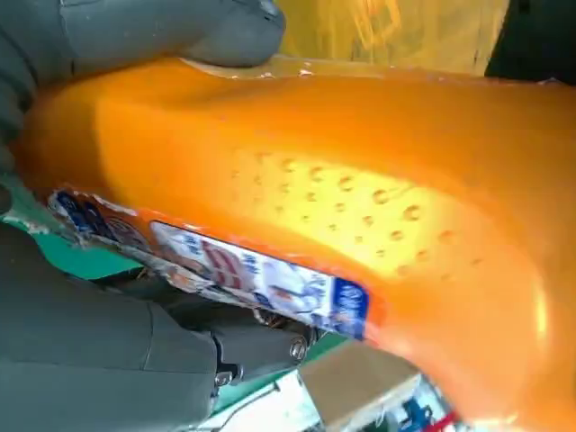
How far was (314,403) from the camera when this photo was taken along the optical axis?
2.480 feet

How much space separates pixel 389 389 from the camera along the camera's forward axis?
2.441 feet

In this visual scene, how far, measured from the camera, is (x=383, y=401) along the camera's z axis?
74.9cm

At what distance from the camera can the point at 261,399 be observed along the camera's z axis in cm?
75.9

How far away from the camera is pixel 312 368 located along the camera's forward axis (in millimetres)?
787

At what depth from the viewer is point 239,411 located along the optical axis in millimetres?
748
